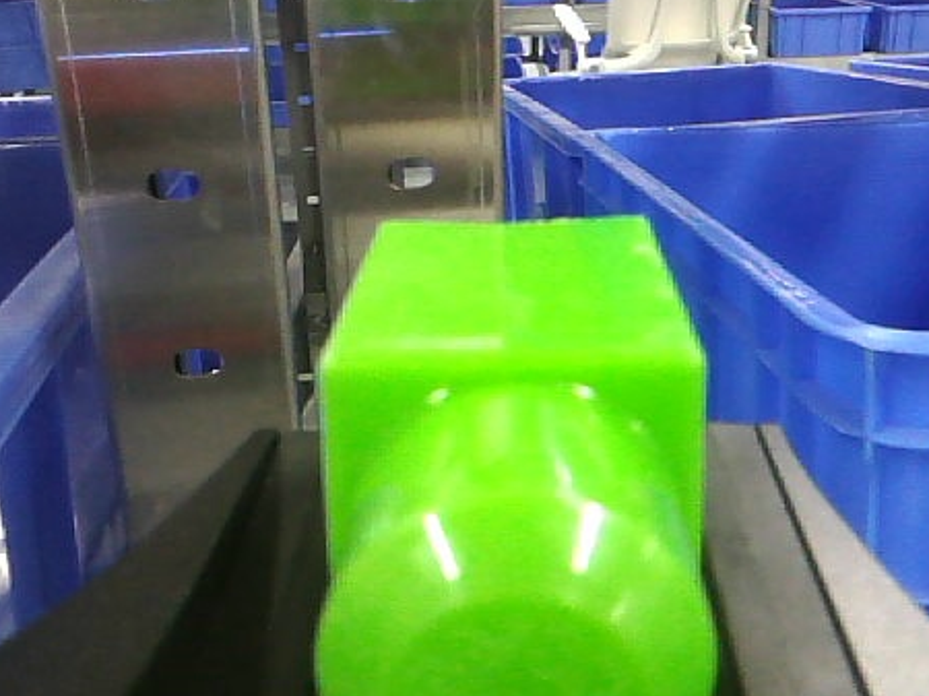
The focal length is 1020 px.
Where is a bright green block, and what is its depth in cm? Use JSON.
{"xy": [513, 397], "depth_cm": 8.4}
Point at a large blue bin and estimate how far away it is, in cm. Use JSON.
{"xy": [894, 232], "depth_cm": 67.8}
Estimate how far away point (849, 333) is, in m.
0.275
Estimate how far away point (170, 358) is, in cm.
25.4
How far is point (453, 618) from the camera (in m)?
0.071
